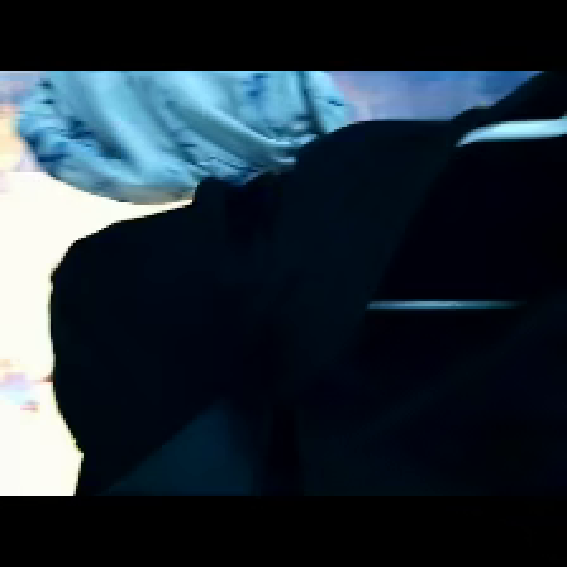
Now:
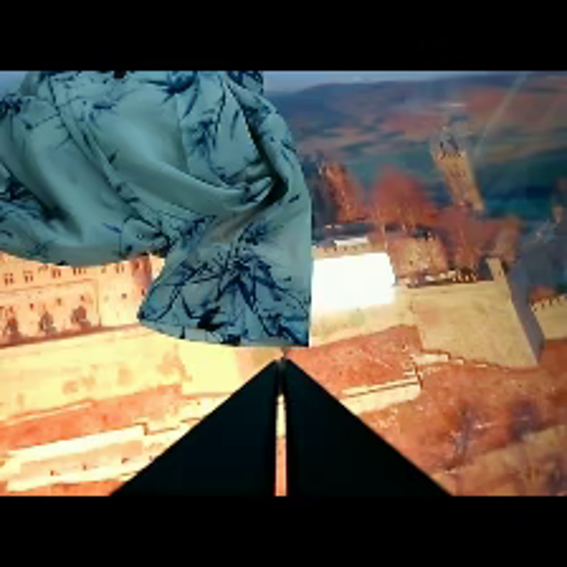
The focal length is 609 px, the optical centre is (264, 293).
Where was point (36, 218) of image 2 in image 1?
[97, 156]
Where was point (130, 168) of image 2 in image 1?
[187, 114]
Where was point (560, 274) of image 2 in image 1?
out of view
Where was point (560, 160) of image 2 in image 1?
out of view
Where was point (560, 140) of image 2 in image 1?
out of view
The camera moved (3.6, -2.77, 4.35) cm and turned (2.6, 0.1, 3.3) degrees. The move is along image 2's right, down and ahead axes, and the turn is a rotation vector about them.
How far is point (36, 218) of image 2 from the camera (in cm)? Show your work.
In image 1: (97, 156)
Lens distortion: small
Without the rotation = (97, 156) rotated by (-2.6, -0.1, -3.3) degrees = (91, 194)
Parallax in x = 91 - 36 = 55 px
Pixels from centre = 91 - 264 = -173 px
Depth = (focal length · move right - pixels from centre · move ahead) / parallax = (609 · 3.6 - (-173) · 4.35) / 55 = (2192.4 - (-752.55)) / 55 = 2944.95 / 55 = 53.5 cm
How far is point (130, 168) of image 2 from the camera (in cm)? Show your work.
In image 1: (187, 114)
Lens distortion: small
Without the rotation = (187, 114) rotated by (-2.6, -0.1, -3.3) degrees = (178, 148)
Parallax in x = 178 - 130 = 48 px
Pixels from centre = 178 - 264 = -86 px
Depth = (focal length · move right - pixels from centre · move ahead) / parallax = (609 · 3.6 - (-86) · 4.35) / 48 = (2192.4 - (-374.1)) / 48 = 2566.5 / 48 = 53.5 cm
